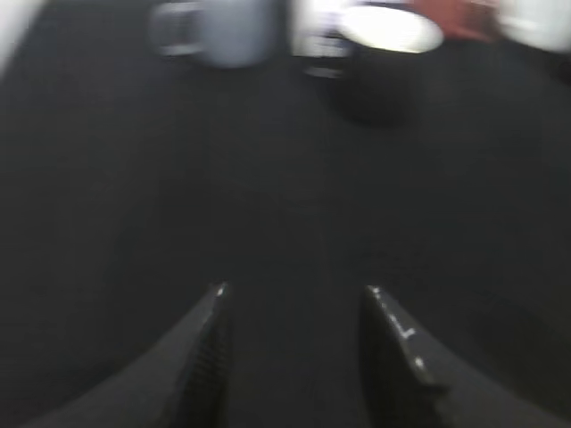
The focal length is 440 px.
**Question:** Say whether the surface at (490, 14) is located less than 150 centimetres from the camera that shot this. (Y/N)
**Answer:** Y

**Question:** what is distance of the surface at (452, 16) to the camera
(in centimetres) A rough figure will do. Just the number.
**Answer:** 56

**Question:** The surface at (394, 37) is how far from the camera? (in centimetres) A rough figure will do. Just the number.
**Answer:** 42

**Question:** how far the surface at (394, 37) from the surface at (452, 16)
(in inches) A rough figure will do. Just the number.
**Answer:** 7

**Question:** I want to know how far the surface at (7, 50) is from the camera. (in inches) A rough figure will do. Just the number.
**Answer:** 19

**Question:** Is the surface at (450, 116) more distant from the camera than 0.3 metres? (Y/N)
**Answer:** Y

